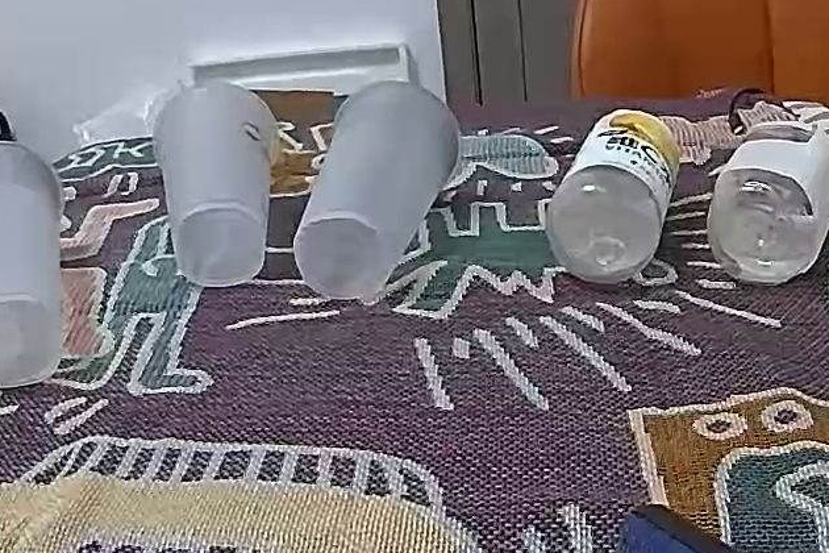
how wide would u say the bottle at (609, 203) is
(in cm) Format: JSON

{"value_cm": 5.6}

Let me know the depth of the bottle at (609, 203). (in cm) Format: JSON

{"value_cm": 47.9}

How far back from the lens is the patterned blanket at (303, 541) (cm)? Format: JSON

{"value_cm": 34.9}

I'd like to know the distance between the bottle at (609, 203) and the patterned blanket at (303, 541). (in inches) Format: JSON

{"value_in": 9.5}

